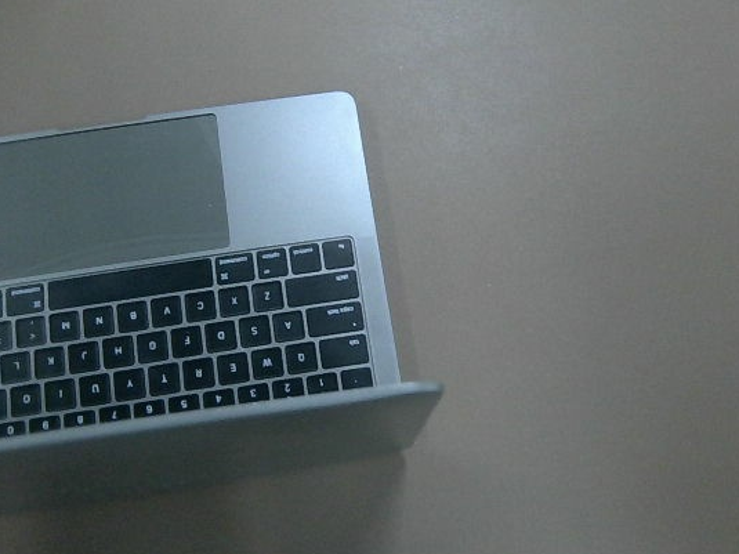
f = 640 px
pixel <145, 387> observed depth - 349 mm.
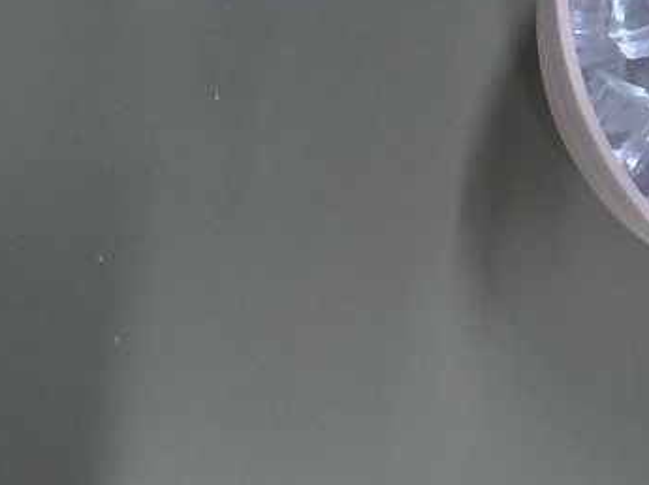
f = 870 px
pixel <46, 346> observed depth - 322 mm.
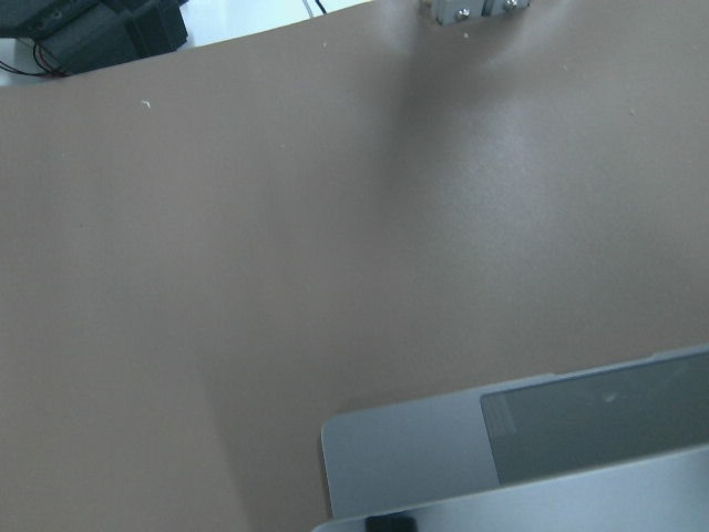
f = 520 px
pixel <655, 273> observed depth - 294 mm.
